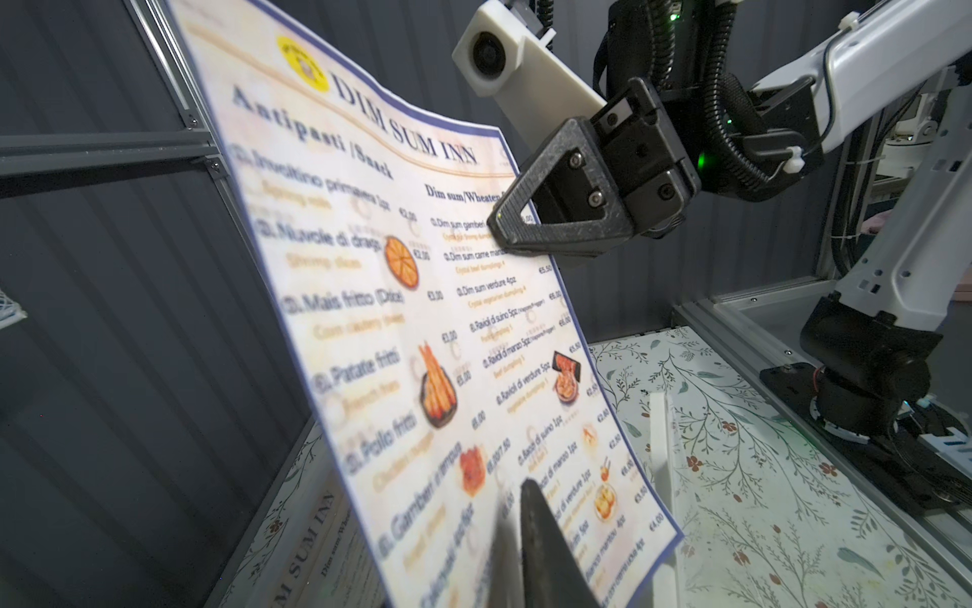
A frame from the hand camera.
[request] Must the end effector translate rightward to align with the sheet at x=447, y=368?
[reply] no
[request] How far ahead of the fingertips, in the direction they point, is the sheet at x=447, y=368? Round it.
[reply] approximately 0.02 metres
